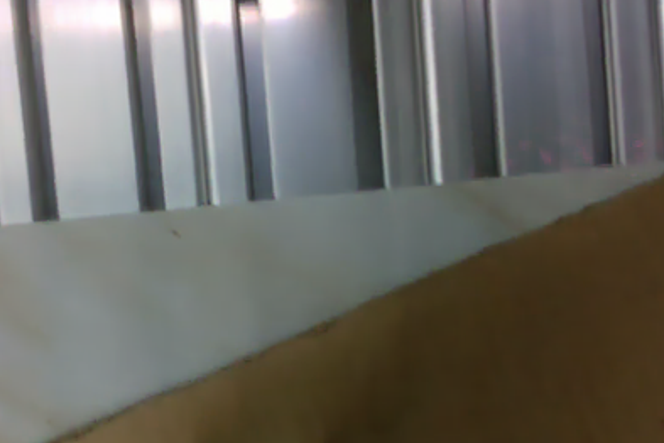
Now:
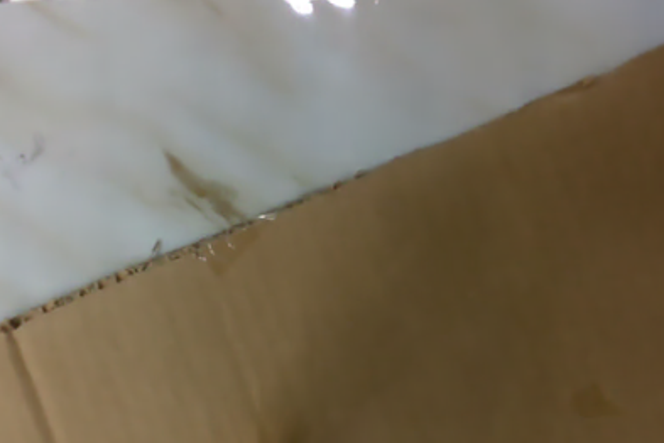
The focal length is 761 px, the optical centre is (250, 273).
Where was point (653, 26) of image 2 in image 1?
[381, 270]
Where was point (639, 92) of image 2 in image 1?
[369, 337]
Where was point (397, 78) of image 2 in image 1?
[141, 322]
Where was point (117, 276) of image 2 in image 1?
out of view
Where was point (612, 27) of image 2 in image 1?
[343, 272]
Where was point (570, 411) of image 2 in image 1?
out of view
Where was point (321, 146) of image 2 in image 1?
[70, 389]
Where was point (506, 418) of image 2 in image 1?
out of view
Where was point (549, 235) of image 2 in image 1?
out of view
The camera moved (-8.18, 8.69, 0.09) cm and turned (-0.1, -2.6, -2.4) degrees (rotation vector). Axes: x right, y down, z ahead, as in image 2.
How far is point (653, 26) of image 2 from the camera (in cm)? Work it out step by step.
Match in image 1: (381, 270)
Lens distortion: small
With the camera's turn undone = (381, 270) rotated by (0.1, 2.6, 2.4) degrees = (417, 275)
Shift in y = 275 − 26 = 249 px
Pixels from centre = 275 − 273 = 2 px
Depth = (focal length × move down − pixels from centre × move ahead) ÷ shift = (761 × 8.69 − 2 × 0.09) ÷ 249 = (6613.09 − 0.18) ÷ 249 = 6612.91 ÷ 249 = 26.6 cm
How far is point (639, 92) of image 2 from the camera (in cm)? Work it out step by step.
Match in image 1: (369, 337)
Lens distortion: small
With the camera's turn undone = (369, 337) rotated by (0.1, 2.6, 2.4) degrees = (402, 342)
Shift in y = 342 − 92 = 250 px
Pixels from centre = 342 − 273 = 69 px
Depth = (focal length × move down − pixels from centre × move ahead) ÷ shift = (761 × 8.69 − 69 × 0.09) ÷ 250 = (6613.09 − 6.21) ÷ 250 = 6606.88 ÷ 250 = 26.4 cm
